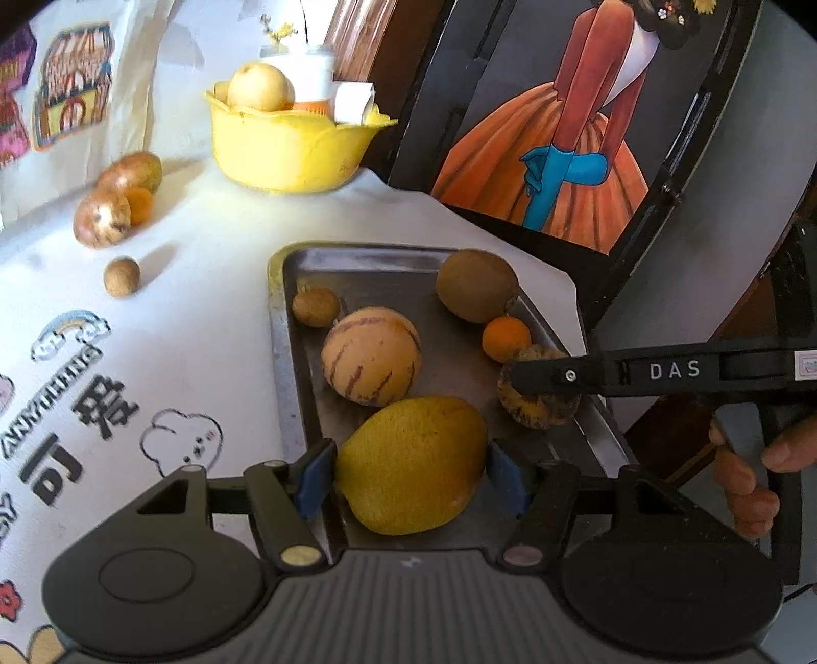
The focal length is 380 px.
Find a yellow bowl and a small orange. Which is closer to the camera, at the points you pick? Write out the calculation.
Yellow bowl: at (285, 150), depth ≈ 29.7 cm
Small orange: at (506, 335), depth ≈ 24.5 cm
Comparison: 24.5 < 29.7
Closer: small orange
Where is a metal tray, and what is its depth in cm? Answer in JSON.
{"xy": [367, 275], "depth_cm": 29.1}
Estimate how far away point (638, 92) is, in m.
0.60
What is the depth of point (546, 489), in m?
0.09
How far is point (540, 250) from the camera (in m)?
0.91
